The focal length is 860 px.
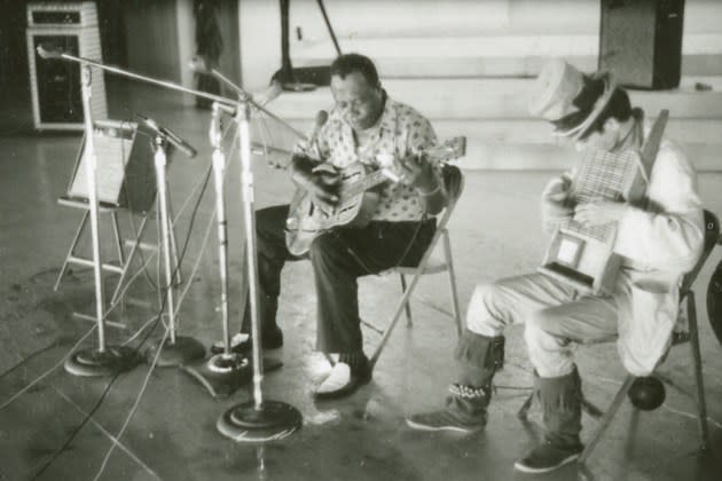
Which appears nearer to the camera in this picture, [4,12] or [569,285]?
[569,285]

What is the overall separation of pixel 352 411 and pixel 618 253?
4.07 feet

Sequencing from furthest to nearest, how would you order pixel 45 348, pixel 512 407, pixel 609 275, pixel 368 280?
pixel 368 280 > pixel 45 348 > pixel 512 407 > pixel 609 275

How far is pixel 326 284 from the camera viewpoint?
136 inches

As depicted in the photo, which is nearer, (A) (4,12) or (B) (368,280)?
(B) (368,280)

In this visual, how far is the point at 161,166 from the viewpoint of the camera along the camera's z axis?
3.46 metres

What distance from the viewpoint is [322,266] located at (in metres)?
3.46

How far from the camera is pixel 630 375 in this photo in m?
2.80

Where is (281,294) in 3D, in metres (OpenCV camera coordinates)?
(-0.44, 0.30, 4.71)

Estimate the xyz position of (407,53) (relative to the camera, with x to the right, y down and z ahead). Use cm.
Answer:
(53, -214, 980)

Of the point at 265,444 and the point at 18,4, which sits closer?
the point at 265,444

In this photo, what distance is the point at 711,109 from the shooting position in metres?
8.18

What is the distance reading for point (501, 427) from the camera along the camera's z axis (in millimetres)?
3242

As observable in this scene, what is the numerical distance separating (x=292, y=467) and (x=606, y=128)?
1555mm

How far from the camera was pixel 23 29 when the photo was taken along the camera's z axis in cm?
1534

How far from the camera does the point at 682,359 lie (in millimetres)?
3816

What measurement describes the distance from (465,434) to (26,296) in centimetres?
270

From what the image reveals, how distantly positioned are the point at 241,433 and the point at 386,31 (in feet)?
27.0

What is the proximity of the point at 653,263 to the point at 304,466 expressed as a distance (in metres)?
1.36

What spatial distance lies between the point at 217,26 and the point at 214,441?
911 cm

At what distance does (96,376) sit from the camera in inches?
145

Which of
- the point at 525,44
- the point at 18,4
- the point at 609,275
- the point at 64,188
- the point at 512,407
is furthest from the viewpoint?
the point at 18,4

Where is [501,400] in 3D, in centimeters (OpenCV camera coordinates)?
(57, 65, 347)
